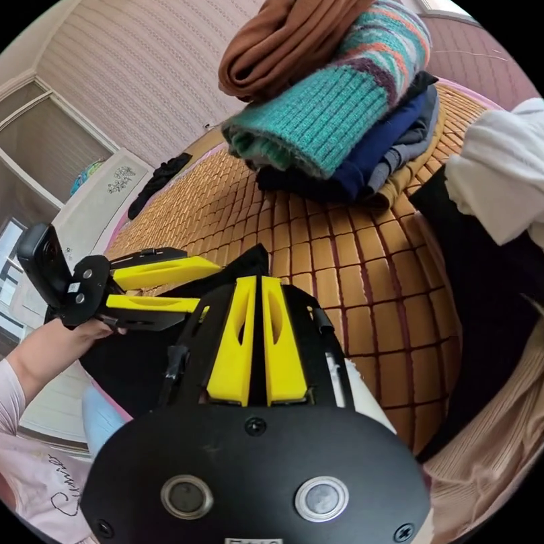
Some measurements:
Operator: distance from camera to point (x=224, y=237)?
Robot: About 12.3 in from the camera.
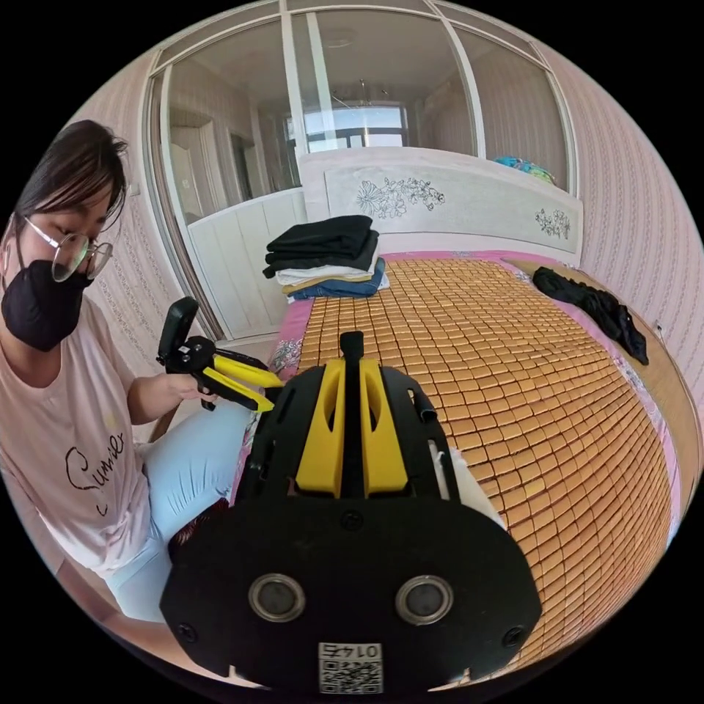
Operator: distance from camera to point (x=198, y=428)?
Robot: About 12.6 in from the camera.
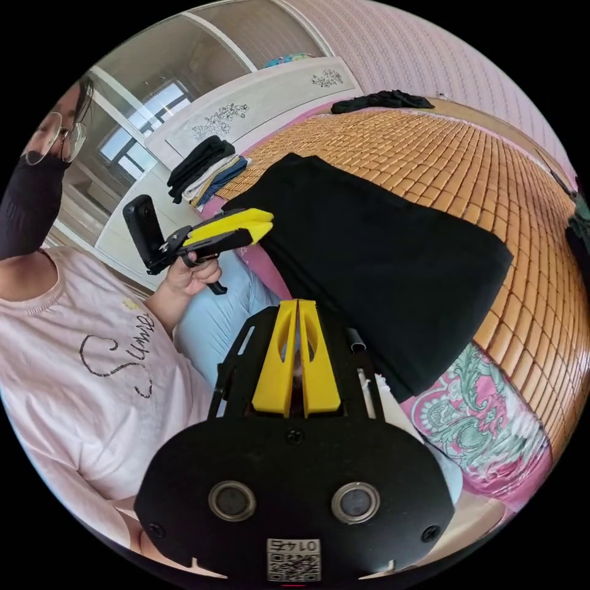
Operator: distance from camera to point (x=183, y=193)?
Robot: About 21.7 in from the camera.
